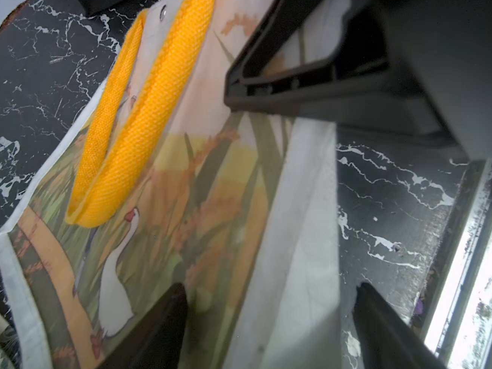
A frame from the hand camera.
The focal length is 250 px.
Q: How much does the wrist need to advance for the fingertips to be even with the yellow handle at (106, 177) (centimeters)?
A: Roughly 5.6 cm
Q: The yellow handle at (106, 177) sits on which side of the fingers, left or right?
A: Left
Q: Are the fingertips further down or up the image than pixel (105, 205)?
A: Down
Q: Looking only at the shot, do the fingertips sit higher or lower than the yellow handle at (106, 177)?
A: Lower
